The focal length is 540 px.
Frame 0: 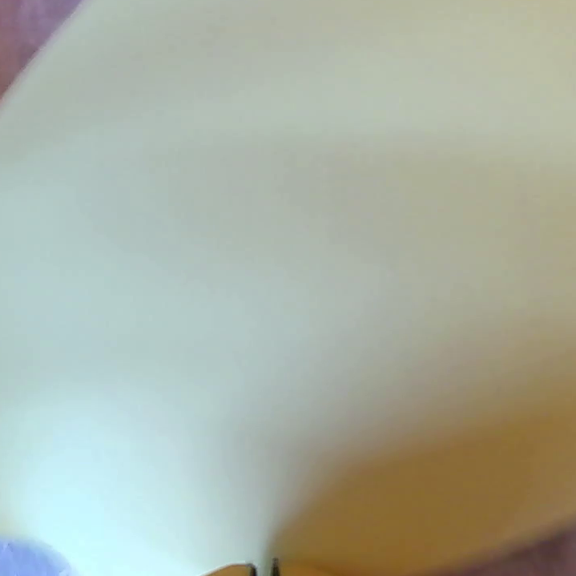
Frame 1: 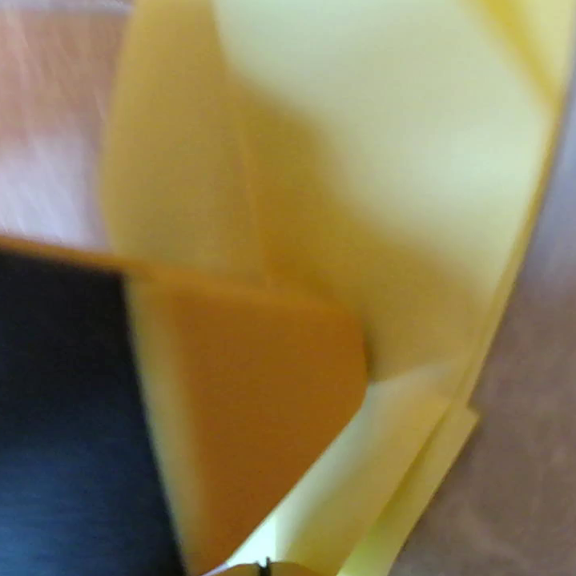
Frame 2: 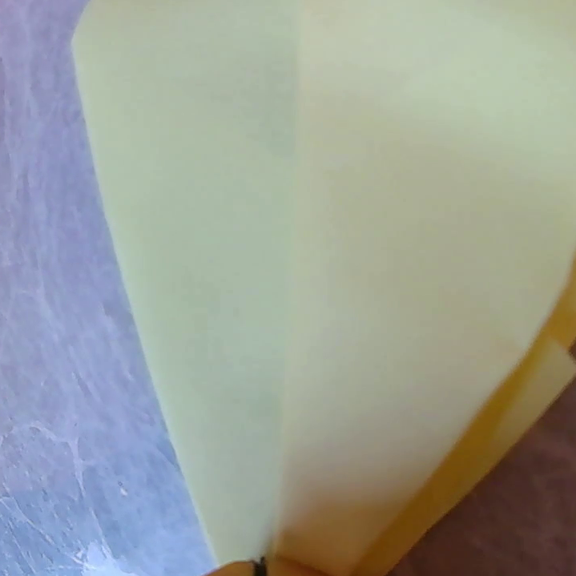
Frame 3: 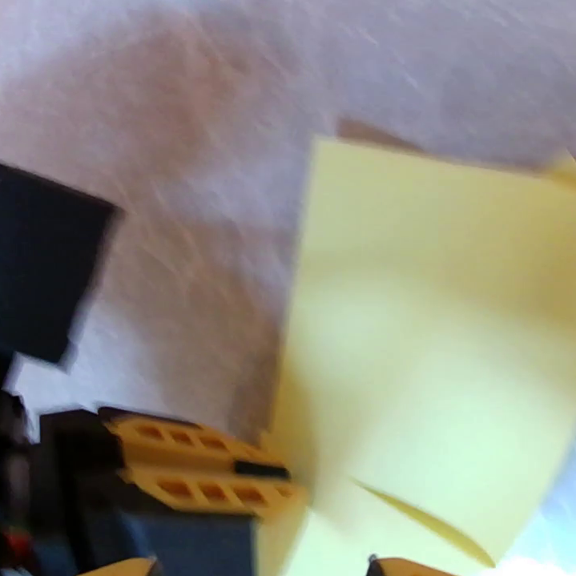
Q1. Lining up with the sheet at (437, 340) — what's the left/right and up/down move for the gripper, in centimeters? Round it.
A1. right 5; up 1

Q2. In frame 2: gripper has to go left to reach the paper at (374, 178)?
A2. No

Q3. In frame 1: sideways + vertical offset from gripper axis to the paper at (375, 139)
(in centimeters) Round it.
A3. right 2; up 7

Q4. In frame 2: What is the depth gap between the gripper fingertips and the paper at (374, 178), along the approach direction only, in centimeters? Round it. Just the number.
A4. 1

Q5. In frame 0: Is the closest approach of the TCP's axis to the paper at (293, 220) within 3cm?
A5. No

